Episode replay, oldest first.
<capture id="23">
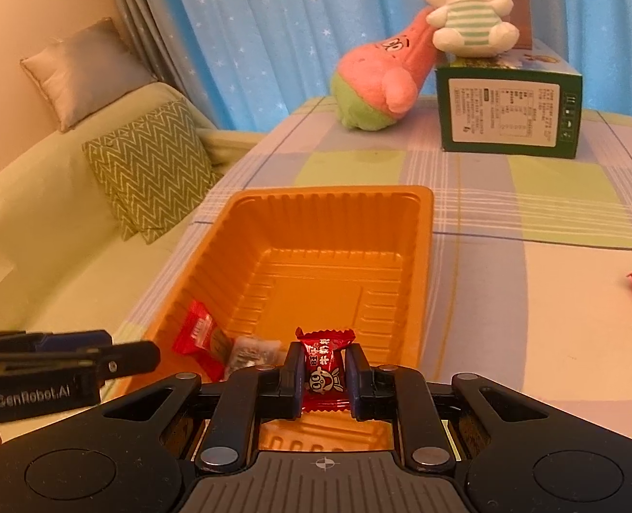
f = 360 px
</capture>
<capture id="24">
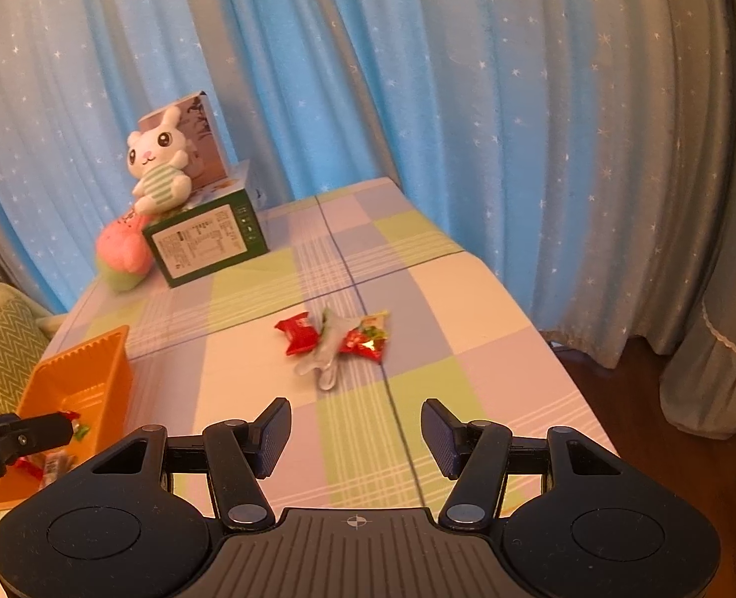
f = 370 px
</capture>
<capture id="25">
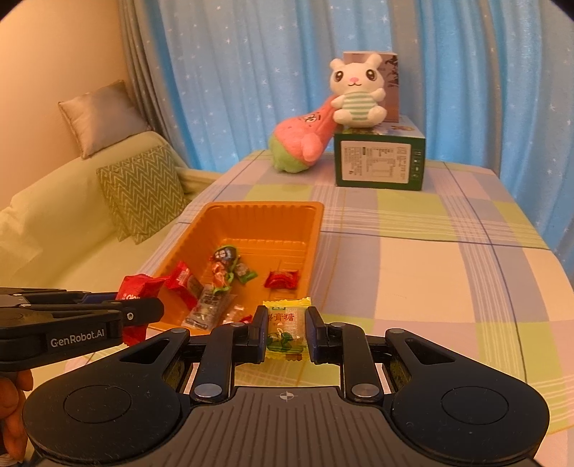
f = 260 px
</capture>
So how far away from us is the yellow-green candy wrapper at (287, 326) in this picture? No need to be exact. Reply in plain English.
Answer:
The distance between the lens and the yellow-green candy wrapper at (287, 326) is 5 inches.
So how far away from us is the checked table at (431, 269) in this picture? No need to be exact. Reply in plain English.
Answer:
From where the picture was taken, the checked table at (431, 269) is about 15 inches away.
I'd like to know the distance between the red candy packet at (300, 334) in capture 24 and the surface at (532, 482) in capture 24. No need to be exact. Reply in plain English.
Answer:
Straight-line distance, the red candy packet at (300, 334) in capture 24 to the surface at (532, 482) in capture 24: 12 inches.
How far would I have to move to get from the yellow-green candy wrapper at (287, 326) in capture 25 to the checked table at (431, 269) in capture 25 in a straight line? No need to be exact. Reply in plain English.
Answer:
distance from the yellow-green candy wrapper at (287, 326) in capture 25 to the checked table at (431, 269) in capture 25 is roughly 13 inches
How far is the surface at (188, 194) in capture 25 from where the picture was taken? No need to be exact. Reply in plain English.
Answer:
Along the camera's viewing axis, the surface at (188, 194) in capture 25 is 54 inches out.
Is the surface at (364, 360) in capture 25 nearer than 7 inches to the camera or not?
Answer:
yes
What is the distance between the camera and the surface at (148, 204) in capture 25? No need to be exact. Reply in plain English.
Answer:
Looking through the camera, the surface at (148, 204) in capture 25 is about 45 inches away.
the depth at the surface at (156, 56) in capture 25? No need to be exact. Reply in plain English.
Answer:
Along the camera's viewing axis, the surface at (156, 56) in capture 25 is 41 inches out.
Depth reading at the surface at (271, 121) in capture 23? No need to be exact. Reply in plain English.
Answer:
The camera depth at the surface at (271, 121) in capture 23 is 50 inches.
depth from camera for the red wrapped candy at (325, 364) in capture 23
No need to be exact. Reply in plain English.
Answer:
Looking through the camera, the red wrapped candy at (325, 364) in capture 23 is about 5 inches away.
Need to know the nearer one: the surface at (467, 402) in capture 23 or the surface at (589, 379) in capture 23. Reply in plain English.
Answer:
Of the surface at (589, 379) in capture 23 and the surface at (467, 402) in capture 23, the one nearer the lens is the surface at (467, 402) in capture 23.
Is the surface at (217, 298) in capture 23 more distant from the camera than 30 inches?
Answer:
no
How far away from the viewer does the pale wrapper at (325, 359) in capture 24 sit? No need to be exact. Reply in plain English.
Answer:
The distance between the camera and the pale wrapper at (325, 359) in capture 24 comes out to 15 inches.
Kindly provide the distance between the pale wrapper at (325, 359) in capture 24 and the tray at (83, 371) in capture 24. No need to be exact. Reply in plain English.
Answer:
The direct distance between the pale wrapper at (325, 359) in capture 24 and the tray at (83, 371) in capture 24 works out to 15 inches.
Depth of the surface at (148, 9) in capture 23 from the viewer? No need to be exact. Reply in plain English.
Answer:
As far as I can tell, the surface at (148, 9) in capture 23 is 42 inches from the camera.
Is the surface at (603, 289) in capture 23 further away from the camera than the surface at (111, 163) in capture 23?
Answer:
no
